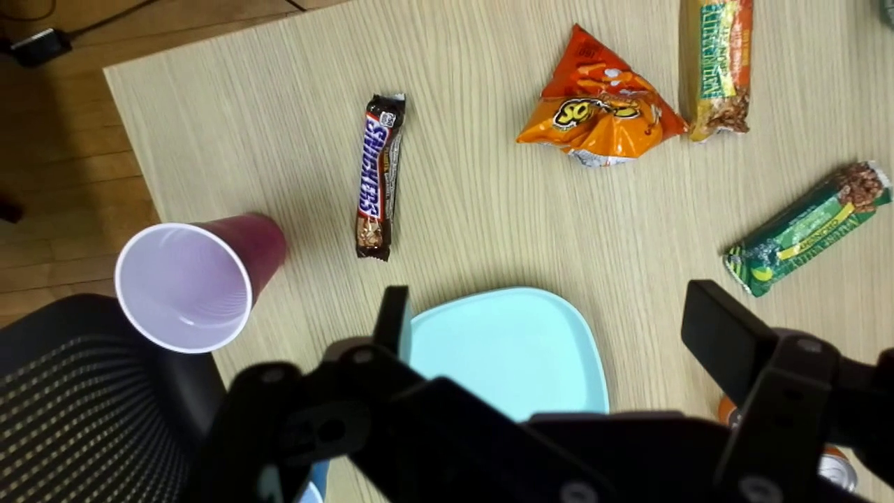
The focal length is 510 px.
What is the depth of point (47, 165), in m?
1.257
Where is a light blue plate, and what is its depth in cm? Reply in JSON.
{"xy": [504, 339], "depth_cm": 47.0}
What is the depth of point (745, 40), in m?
0.376
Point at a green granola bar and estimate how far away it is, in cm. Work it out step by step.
Location: (836, 207)
Endpoints: (793, 204), (825, 248)
Apparent size = sqrt((825 - 793)^2 + (248 - 204)^2) = 54 px
Actual size ≈ 4.3 cm
Distance from the camera = focal length * actual size / apparent size = 510 * 4.3 / 54 = 40.6 cm
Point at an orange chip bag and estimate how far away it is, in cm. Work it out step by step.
Location: (603, 116)
Endpoints: (548, 83), (661, 141)
Apparent size = sqrt((661 - 548)^2 + (141 - 83)^2) = 127 px
Actual size ≈ 9.4 cm
Distance from the camera = focal length * actual size / apparent size = 510 * 9.4 / 127 = 37.7 cm
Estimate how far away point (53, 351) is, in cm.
56.9
